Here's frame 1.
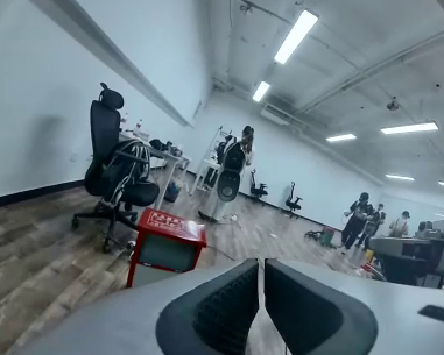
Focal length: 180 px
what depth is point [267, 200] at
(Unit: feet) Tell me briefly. It's about 19.0 ft away.
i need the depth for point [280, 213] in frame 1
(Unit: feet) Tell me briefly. Point [280, 213] in frame 1 sits about 17.8 ft away.
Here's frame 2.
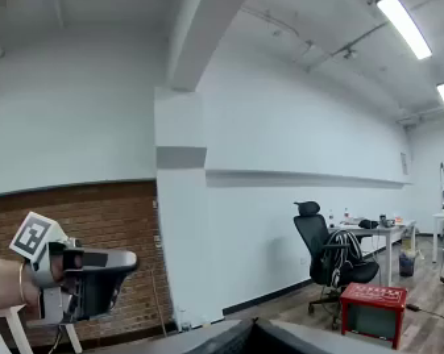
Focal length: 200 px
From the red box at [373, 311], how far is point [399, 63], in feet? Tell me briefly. 12.8 ft or so.
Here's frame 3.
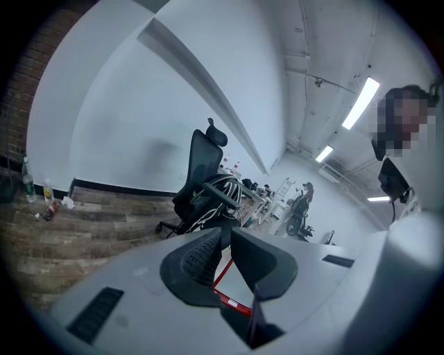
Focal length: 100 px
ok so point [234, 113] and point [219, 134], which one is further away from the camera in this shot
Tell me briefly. My answer is point [234, 113].
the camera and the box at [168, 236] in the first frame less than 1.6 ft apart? No
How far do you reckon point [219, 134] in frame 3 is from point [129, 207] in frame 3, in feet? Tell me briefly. Approximately 3.9 ft.
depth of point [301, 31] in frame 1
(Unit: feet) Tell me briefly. Close to 5.5 ft.
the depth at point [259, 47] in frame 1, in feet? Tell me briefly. The camera is 10.1 ft from point [259, 47] in frame 1.
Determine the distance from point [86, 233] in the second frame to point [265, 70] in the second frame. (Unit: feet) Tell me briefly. Best guess: 8.6 ft.
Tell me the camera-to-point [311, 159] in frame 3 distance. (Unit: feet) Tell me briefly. 12.7 ft or so.
